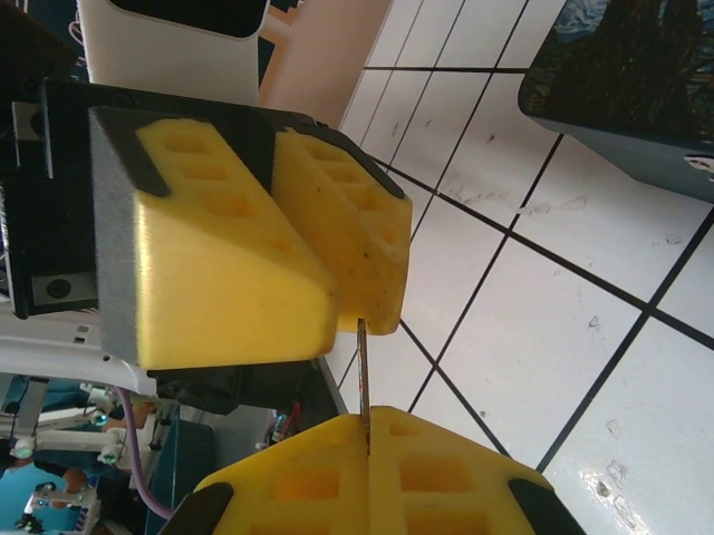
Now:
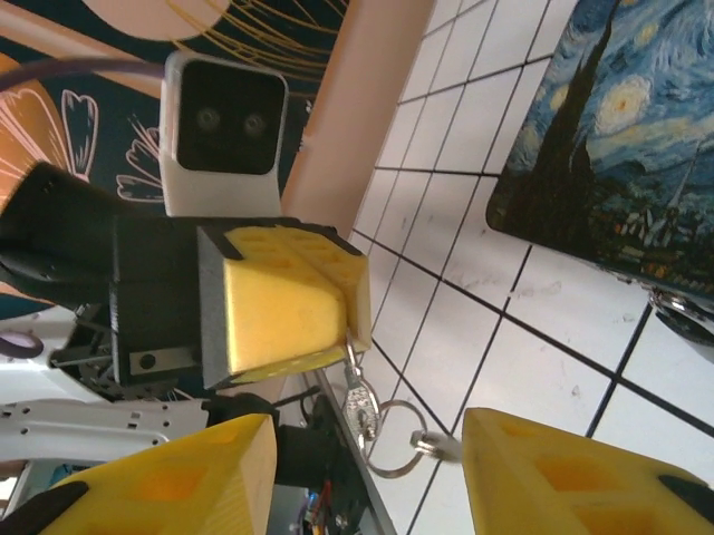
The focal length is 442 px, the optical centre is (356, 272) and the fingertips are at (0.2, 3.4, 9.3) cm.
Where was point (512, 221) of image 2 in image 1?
[559, 101]
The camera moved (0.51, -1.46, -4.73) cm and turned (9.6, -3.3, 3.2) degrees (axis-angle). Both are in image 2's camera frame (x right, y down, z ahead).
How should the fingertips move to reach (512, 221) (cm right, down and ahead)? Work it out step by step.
Same point in image 1: (559, 101)
Lens distortion: small
With the camera's turn undone = (559, 101) rotated by (-9.6, 3.3, -3.2) degrees = (572, 167)
Shift in x = 572 − 512 = 60 px
Pixels from centre = 572 − 356 = 216 px
Depth = (focal length × move right − pixels from centre × move ahead) / shift = (442 × 0.51 − 216 × (-4.73)) / 60 = (225.42 − (-1021.68)) / 60 = 1247.1 / 60 = 20.8 cm
Right of the camera = (x − centre x) × depth / focal length = (512 − 356) × 20.8 / 442 = 7.3 cm
Down from the camera = (y − centre y) × depth / focal length = (221 − 272) × 20.8 / 442 = -2.4 cm
Offset = (right, down, depth) − fingertips = (7.3, -2.4, 20.8) − (0.2, 3.4, 9.3) = (7.1, -5.8, 11.5) cm
If I closed now, would that point be between the fingertips? no
